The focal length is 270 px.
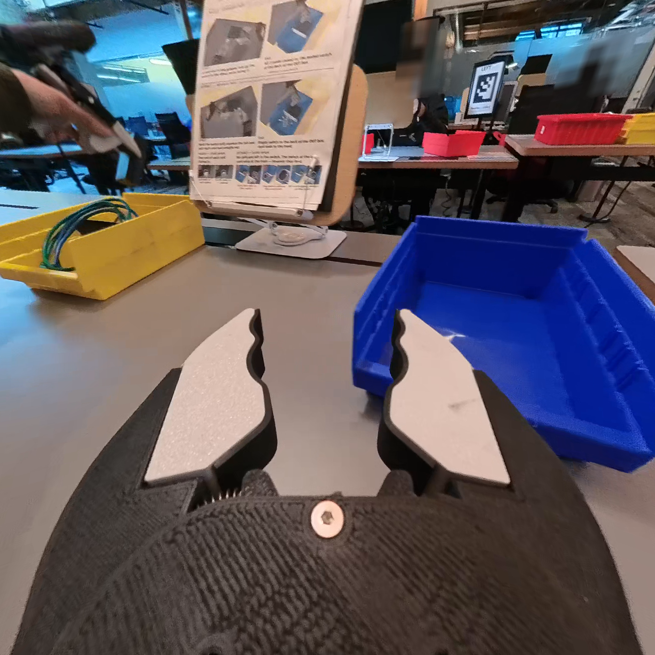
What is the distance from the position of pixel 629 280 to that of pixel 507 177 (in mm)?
1850

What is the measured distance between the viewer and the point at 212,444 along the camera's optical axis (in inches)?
2.62

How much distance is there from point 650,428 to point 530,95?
285.8cm

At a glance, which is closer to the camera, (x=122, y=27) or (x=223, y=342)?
(x=223, y=342)

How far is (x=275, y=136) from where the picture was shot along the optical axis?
467 millimetres

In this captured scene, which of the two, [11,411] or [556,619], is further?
[11,411]

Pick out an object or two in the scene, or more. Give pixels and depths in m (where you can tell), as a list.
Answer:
- cords [81, 219]
- instruction sheet [269, 106]: 0.463 m
- blue bin [496, 244]: 0.394 m
- yellow bin [134, 255]: 0.484 m

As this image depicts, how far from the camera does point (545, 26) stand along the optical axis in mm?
4689

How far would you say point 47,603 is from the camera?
43 millimetres

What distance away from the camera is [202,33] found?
49.6cm

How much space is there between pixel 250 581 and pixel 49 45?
0.675 metres

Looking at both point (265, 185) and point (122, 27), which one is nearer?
point (265, 185)

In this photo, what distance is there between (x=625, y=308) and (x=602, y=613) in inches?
11.48

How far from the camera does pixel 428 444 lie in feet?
0.220

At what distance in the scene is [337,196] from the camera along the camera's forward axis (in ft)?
1.466

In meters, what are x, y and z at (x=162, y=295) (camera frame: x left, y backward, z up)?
(0.276, -0.459, 0.053)

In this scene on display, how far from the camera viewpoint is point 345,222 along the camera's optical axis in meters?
2.878

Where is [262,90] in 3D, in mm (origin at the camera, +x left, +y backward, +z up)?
(110, -464, 400)
